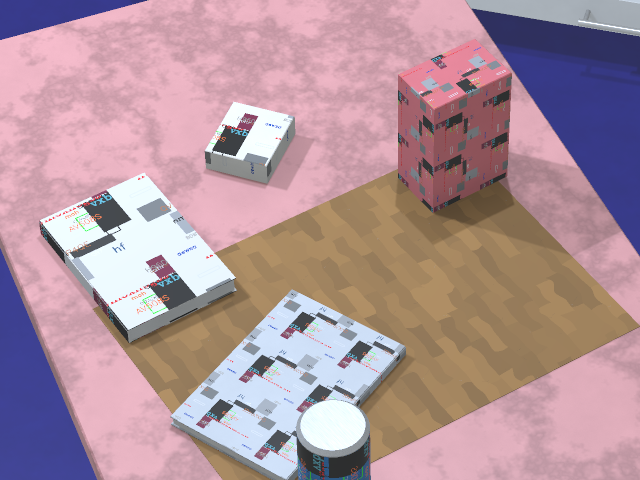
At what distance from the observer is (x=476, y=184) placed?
2.48 meters

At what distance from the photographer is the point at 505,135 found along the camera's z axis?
96.69 inches

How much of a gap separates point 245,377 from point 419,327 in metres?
0.19

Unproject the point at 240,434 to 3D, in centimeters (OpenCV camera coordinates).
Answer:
(-7.5, 18.4, 225.3)

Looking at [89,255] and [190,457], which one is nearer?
[190,457]

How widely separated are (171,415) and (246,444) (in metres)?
0.08

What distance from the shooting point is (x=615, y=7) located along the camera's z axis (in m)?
3.87

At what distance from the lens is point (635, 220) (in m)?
3.75

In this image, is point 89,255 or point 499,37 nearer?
point 89,255

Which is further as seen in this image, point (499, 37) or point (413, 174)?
point (499, 37)

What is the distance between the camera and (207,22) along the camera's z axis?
268.8 centimetres

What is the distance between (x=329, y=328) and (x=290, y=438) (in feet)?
0.47

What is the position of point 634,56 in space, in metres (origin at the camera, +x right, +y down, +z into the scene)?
(0.532, -0.310, 4.023)

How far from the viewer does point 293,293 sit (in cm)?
237.8

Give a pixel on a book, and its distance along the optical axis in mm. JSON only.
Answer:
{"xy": [285, 382], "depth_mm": 2296}

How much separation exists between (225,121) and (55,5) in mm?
1681

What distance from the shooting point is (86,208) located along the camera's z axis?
2458 mm

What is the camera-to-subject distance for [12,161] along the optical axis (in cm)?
253.8
